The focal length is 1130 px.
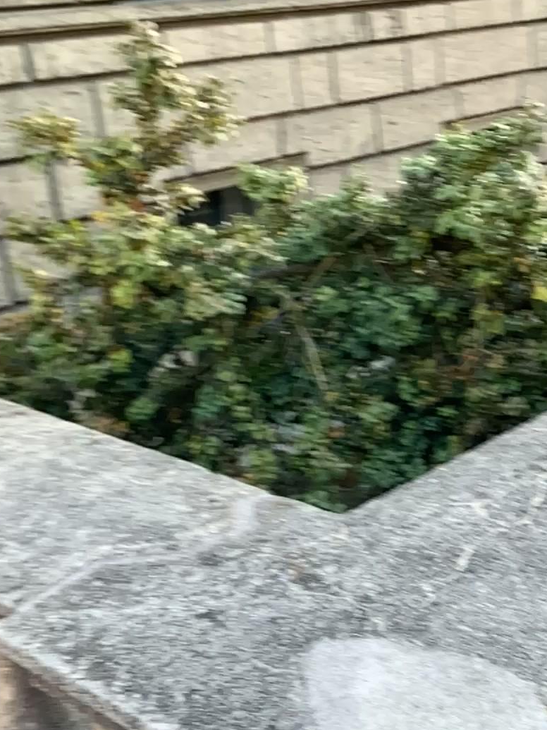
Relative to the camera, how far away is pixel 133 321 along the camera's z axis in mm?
2848

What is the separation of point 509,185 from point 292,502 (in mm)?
1496

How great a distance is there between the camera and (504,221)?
2650mm

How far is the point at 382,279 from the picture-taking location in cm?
300

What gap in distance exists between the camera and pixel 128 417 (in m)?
2.81

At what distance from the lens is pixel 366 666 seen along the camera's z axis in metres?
0.94

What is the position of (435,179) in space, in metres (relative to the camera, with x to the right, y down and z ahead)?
(0.40, -0.46, 2.76)

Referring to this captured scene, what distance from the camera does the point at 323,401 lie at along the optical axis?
111 inches

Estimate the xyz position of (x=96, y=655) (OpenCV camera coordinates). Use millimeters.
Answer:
(-161, 266, 1035)

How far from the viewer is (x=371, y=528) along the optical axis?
1.20 metres

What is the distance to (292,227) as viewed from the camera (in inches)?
119

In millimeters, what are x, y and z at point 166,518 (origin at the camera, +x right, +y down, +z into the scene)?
(-120, 171, 1266)

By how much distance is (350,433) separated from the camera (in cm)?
282
